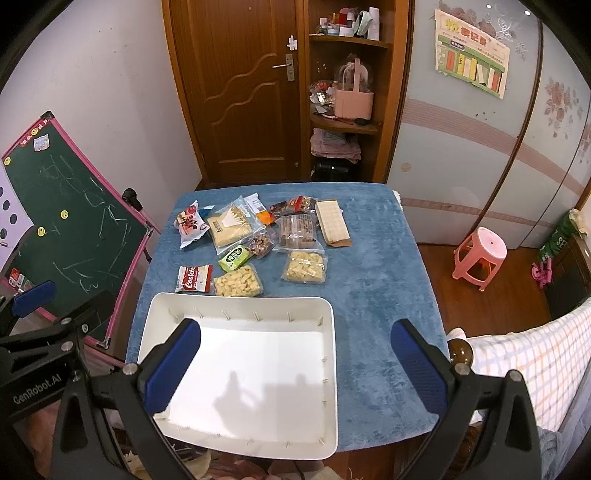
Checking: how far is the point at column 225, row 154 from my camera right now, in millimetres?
1612
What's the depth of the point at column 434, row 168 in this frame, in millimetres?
900
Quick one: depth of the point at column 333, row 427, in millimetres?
235
